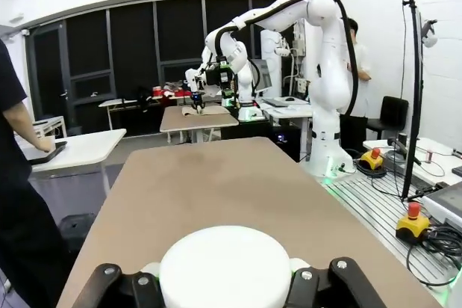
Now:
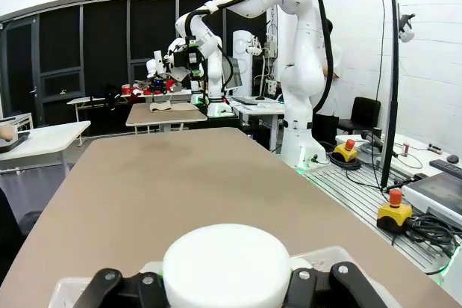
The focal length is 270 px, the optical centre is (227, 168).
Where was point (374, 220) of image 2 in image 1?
[394, 230]
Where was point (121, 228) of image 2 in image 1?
[165, 244]
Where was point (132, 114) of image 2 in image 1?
[165, 119]
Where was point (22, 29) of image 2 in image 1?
[49, 34]
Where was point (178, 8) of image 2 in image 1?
[204, 9]
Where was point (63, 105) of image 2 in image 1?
[95, 107]
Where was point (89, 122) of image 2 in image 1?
[124, 130]
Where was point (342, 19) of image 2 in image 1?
[365, 18]
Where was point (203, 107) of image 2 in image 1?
[234, 110]
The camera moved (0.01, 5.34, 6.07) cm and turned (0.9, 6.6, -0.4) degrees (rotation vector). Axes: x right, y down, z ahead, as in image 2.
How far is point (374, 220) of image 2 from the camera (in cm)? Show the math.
Match in image 1: (394, 230)
Lens distortion: too large to triangulate
Depth by eye ≈ 68.6 cm
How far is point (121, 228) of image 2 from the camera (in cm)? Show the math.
Match in image 1: (165, 244)
Lens distortion: too large to triangulate
Depth by eye ≈ 42.3 cm
